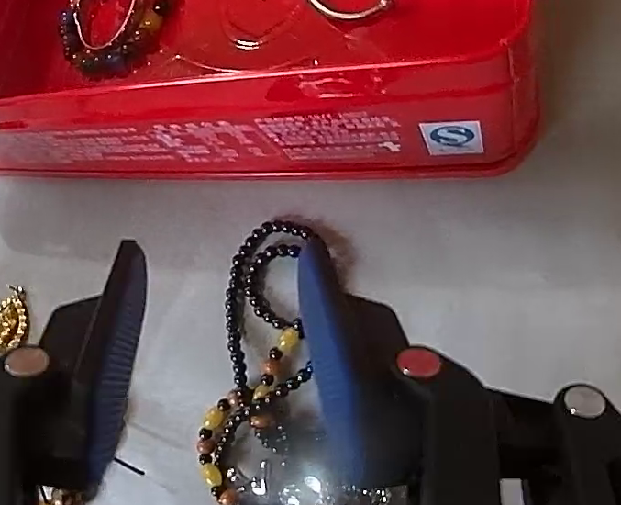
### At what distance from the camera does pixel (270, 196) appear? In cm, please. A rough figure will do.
around 18 cm

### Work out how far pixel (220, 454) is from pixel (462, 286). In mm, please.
around 85 mm

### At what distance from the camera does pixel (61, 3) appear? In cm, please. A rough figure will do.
around 25 cm

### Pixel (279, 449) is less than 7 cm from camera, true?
no

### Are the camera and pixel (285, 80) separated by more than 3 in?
yes

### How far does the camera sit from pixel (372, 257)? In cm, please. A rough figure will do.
around 17 cm

